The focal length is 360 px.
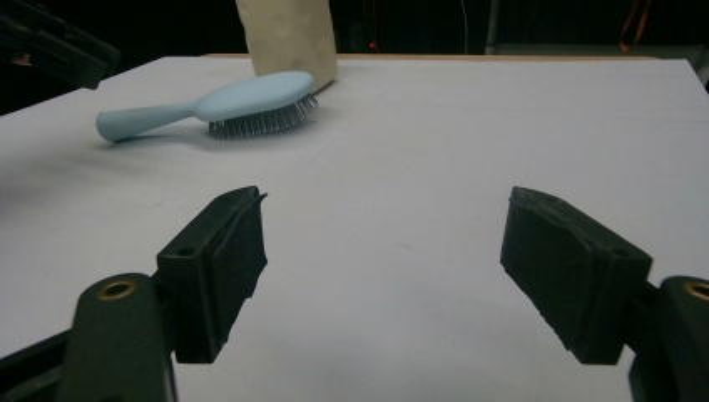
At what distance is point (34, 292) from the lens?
0.205 meters

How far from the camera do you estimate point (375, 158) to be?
11.21 inches

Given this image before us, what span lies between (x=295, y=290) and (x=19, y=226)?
0.230 metres

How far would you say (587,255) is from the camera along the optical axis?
2.73 inches

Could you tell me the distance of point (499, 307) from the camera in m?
0.162

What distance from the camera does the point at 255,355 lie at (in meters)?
0.156

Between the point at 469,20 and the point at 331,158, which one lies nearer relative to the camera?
the point at 331,158

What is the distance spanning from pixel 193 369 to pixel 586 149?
279 millimetres

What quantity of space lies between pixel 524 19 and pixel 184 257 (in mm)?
1831

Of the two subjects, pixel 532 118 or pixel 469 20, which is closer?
pixel 532 118

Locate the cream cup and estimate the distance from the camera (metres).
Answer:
(285,34), 0.371 metres

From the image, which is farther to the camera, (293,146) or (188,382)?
(293,146)

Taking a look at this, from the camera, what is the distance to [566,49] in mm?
1478

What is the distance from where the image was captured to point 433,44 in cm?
181.3

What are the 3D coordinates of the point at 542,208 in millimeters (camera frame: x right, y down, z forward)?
(44, 2, 85)

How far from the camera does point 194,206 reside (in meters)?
0.258

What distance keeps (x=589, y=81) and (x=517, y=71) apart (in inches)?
2.97

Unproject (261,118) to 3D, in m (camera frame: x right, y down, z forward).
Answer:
(-0.086, -0.077, 0.341)
